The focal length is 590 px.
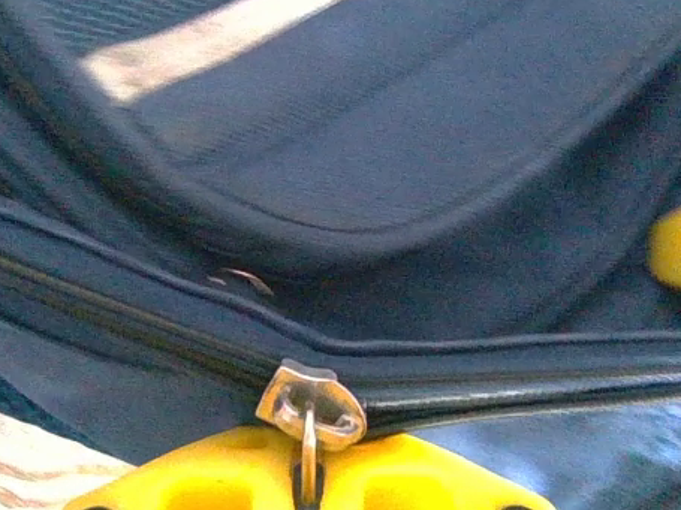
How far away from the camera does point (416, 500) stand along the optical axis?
74mm

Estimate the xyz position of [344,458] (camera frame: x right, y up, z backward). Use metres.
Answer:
(0.000, -0.026, -0.076)

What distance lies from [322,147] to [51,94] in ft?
0.18

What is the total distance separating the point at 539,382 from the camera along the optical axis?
9.7 cm

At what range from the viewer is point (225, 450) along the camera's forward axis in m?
0.08

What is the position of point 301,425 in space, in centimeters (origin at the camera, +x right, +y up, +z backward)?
(-0.5, -2.2, -7.7)

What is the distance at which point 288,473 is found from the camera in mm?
72

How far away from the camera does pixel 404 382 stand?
85 mm

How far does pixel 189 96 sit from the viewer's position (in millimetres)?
115

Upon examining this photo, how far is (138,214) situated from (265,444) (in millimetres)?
53

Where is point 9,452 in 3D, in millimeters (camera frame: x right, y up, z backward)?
(-83, -50, -142)

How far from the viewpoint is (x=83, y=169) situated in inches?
4.21

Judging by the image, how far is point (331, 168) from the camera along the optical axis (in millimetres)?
124

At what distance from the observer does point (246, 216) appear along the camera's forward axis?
112 mm

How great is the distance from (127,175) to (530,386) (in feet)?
0.26
